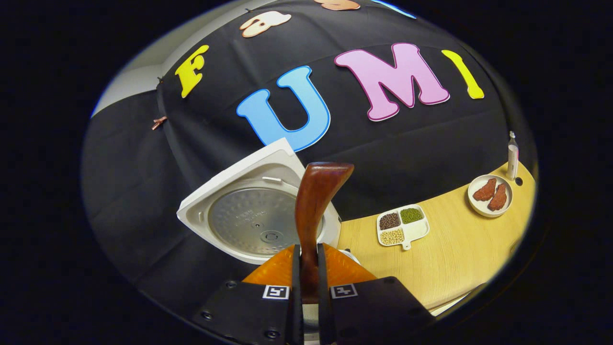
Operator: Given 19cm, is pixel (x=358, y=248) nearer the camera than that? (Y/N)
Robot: N
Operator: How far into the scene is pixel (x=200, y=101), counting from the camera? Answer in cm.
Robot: 48.0cm
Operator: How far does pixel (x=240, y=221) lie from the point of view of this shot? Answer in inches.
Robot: 8.7in
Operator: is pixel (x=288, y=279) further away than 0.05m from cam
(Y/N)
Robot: Y
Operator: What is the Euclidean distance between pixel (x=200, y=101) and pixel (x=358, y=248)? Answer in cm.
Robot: 89.4cm
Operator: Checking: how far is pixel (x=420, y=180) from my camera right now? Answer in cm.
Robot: 48.5cm
